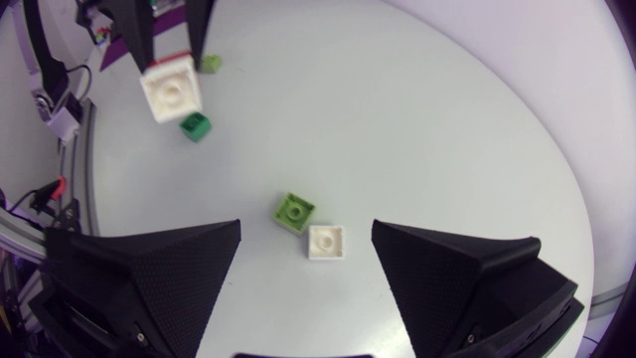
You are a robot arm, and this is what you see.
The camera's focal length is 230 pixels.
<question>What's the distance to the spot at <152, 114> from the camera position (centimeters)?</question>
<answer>30.1 centimeters.</answer>
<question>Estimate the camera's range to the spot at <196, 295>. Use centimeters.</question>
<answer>6.6 centimeters.</answer>
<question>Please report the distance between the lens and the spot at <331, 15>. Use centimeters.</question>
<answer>46.9 centimeters.</answer>
